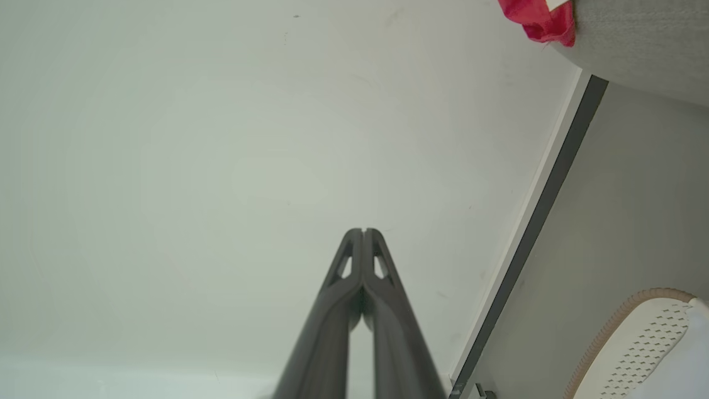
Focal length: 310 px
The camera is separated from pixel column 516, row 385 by 29.5 inches.
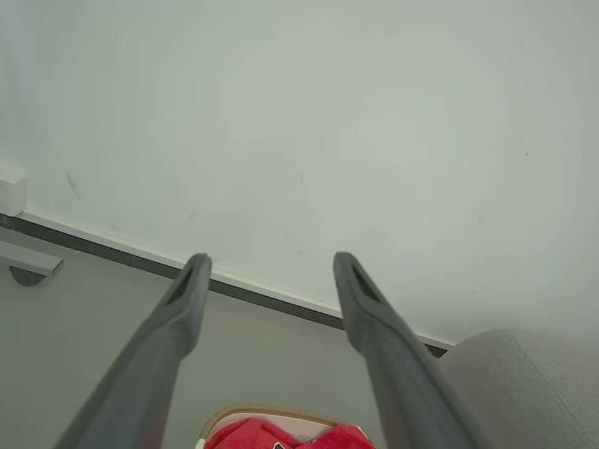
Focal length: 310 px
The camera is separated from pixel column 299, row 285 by 31.4 inches.
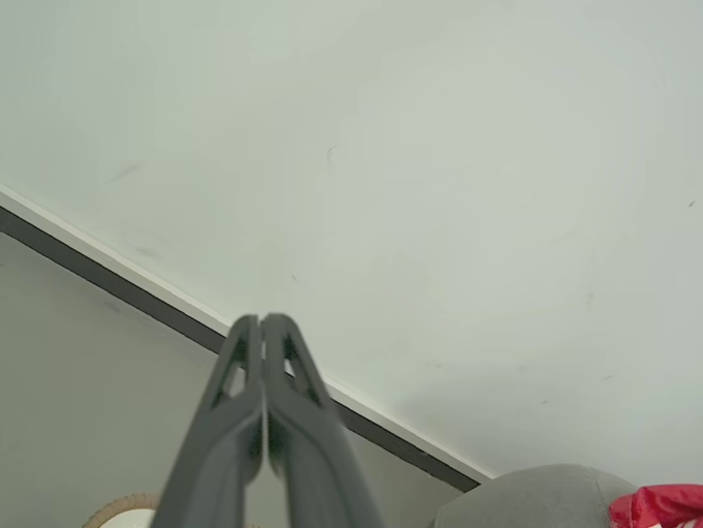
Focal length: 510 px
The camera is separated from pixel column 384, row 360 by 32.6 inches.
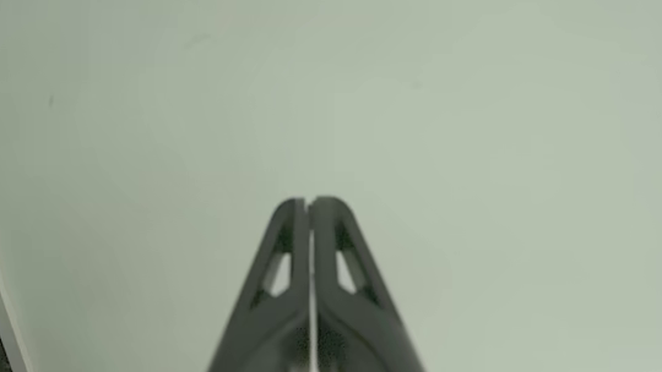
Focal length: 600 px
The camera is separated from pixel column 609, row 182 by 28.6 inches.
